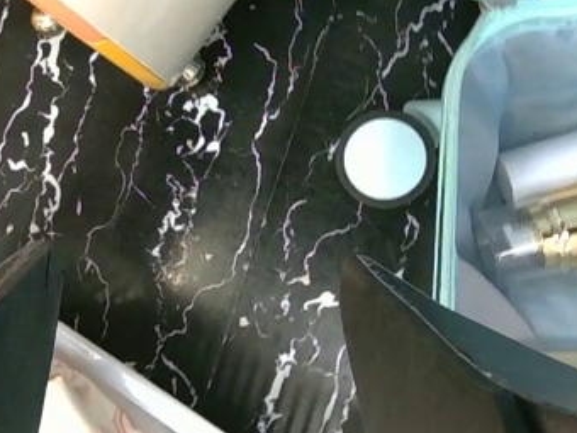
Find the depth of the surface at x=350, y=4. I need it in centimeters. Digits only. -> 43.4
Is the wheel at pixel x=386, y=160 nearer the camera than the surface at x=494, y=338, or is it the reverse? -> surface at x=494, y=338
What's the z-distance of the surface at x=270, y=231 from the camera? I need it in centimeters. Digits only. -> 43.8
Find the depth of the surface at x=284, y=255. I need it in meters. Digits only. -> 0.436
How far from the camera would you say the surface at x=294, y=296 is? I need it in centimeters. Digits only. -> 43.3
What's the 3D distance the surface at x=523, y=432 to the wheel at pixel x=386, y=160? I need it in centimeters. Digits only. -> 31.5
